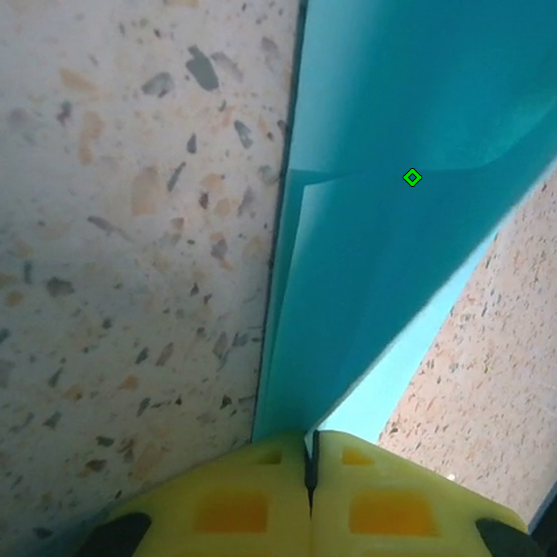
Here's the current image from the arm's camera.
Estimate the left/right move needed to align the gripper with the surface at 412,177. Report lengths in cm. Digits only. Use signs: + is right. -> +1.6
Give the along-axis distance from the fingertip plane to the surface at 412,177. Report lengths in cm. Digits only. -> 1.5
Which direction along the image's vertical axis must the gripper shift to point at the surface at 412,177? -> up
